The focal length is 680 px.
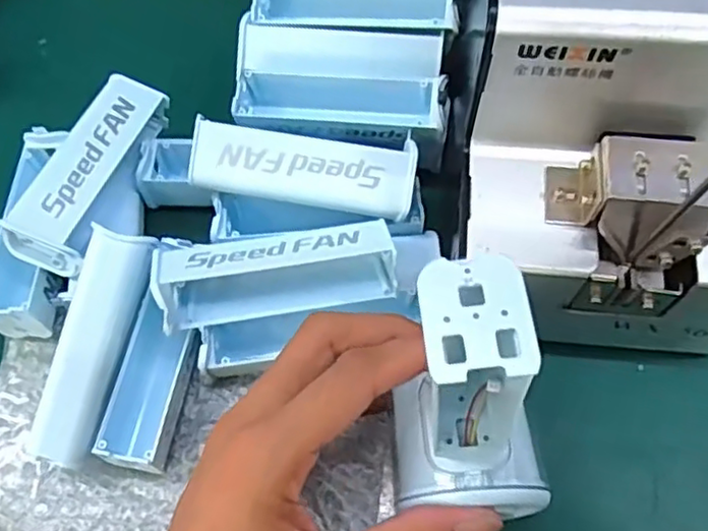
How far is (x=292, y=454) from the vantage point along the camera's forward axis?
224 mm

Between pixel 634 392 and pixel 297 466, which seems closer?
pixel 297 466

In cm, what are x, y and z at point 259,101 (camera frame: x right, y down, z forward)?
(-4.9, -8.5, 34.8)

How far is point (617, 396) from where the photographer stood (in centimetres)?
31.2

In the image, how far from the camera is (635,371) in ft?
1.039

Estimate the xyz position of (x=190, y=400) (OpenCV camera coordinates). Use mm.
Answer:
(-76, 63, 312)

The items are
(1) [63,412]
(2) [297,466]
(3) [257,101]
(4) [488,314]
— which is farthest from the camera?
(3) [257,101]

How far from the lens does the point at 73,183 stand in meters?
0.303

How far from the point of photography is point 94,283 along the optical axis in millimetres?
276

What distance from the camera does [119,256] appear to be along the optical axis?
0.281m

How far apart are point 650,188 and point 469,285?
104 mm

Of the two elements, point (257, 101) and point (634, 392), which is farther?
point (257, 101)

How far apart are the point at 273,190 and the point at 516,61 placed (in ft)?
0.404

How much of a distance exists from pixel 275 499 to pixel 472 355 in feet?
0.321

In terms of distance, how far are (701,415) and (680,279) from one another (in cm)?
8.7

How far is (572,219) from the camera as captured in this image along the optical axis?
26.0cm

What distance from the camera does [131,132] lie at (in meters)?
0.326

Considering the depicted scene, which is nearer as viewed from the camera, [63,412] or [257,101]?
[63,412]

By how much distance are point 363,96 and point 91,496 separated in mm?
231

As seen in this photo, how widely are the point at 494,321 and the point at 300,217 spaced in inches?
7.46

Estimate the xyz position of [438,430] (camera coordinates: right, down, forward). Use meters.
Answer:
(0.031, 0.060, 0.249)

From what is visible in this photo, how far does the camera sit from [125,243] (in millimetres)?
283

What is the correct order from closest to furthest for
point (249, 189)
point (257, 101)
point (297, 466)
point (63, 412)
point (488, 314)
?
point (488, 314) → point (297, 466) → point (63, 412) → point (249, 189) → point (257, 101)
